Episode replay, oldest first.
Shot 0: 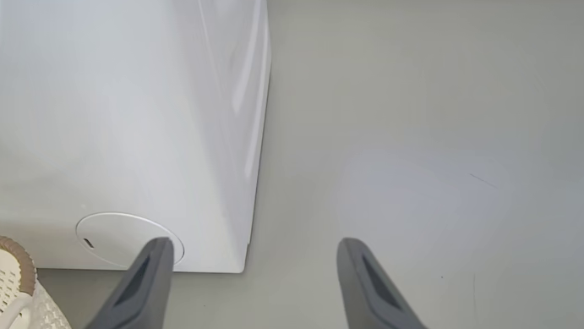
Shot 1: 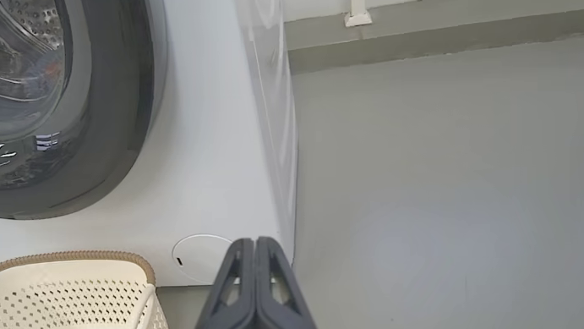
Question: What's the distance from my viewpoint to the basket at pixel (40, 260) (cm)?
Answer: 52.0

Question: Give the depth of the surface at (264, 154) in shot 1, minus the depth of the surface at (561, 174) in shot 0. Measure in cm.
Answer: -8.1

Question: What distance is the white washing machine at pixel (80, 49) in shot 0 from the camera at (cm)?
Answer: 22.8

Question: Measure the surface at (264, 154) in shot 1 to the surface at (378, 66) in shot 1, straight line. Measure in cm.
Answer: 79.1

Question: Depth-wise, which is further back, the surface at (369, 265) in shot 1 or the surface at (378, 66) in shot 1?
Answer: surface at (378, 66) in shot 1

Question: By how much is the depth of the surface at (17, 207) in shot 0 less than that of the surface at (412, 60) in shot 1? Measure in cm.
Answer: 80.0

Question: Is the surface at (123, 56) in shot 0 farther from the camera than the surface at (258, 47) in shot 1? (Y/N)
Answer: N.

